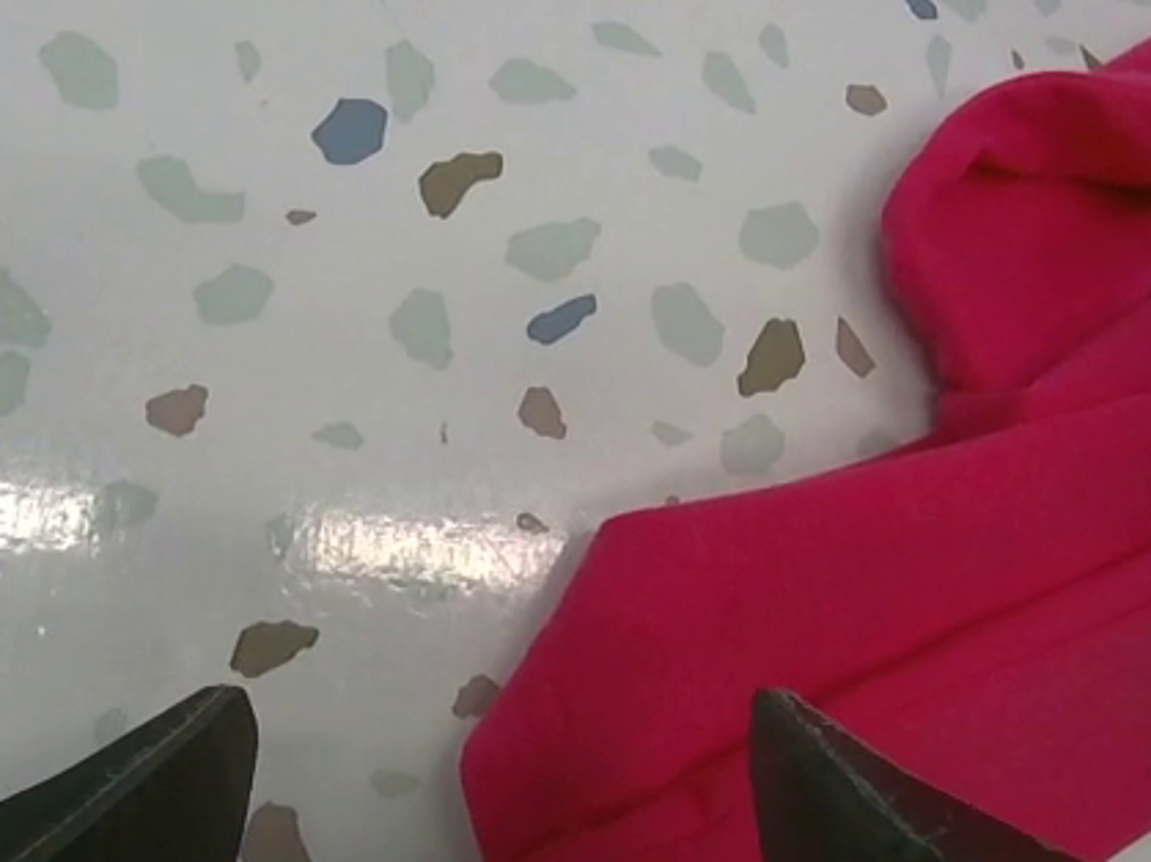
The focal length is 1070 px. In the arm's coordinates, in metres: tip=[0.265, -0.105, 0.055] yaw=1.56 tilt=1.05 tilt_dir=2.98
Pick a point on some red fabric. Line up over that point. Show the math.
Red fabric: at (1072, 608)
Where the gripper would land: (440, 717)
Offset right in the picture ≈ 0.117 m
Offset up in the picture ≈ 0.020 m
Picture right, in the arm's axes = (cos(yaw), sin(yaw)) = (cos(1.56), sin(1.56)) = (0.011, 1.000)
Picture up, in the arm's axes = (-sin(yaw), cos(yaw)) = (-1.000, 0.011)
Move = offset right × picture right + offset up × picture up = 0.117 × (0.011, 1.000) + 0.020 × (-1.000, 0.011) = (-0.019, 0.117) m
Goal = tip + move = (0.265, -0.105) + (-0.019, 0.117) = (0.246, 0.012) m
Distance to move = √((-0.019)² + 0.117²) = 0.119 m
Lined up to begin with (within 0.02 m)? 0.119 ≥ 0.02, so no
